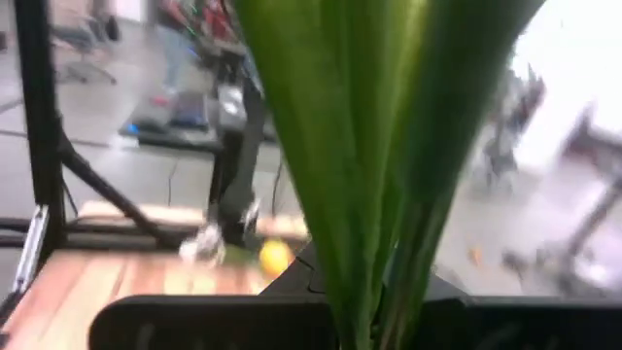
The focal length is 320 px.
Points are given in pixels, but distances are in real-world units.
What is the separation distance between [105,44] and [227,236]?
15.741 feet

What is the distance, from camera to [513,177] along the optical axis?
4.850 meters

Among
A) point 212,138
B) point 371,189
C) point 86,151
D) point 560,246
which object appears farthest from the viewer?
point 560,246

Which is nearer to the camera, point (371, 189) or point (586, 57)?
point (371, 189)

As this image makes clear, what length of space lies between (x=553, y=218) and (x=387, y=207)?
5058mm

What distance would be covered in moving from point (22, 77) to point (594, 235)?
14.802ft

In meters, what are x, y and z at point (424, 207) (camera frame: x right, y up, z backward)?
(0.021, -0.006, -0.059)

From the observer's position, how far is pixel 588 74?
3.563 m

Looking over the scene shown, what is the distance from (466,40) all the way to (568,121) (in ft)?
16.545

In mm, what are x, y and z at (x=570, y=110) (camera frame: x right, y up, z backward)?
(3110, 797, -3766)

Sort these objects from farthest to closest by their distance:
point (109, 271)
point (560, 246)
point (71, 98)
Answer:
point (71, 98) → point (560, 246) → point (109, 271)

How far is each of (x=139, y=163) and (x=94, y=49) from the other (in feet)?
8.953

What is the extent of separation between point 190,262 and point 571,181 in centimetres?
556.9

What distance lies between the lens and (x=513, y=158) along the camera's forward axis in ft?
15.411

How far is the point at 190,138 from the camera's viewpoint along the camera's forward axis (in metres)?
1.138

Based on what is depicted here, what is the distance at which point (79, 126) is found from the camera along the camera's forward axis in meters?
2.951

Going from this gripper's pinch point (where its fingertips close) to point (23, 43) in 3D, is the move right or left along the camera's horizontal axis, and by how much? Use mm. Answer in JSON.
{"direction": "left", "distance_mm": 445}

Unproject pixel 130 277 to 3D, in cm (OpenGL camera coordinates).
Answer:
(-36.8, -20.5, -63.5)

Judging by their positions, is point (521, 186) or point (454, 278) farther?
point (521, 186)

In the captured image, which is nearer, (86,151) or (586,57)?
(86,151)

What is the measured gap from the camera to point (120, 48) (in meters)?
4.357

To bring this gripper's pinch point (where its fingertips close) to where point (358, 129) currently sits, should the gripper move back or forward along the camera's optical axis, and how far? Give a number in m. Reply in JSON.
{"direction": "back", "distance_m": 0.050}

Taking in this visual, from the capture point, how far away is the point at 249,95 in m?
0.696

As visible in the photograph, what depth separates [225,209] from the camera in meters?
0.711

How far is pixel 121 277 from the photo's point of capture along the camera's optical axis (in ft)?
2.064

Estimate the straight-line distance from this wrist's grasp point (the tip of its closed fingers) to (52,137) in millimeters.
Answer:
642

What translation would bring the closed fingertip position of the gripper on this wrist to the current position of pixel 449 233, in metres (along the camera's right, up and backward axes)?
(1.290, -0.525, -2.868)
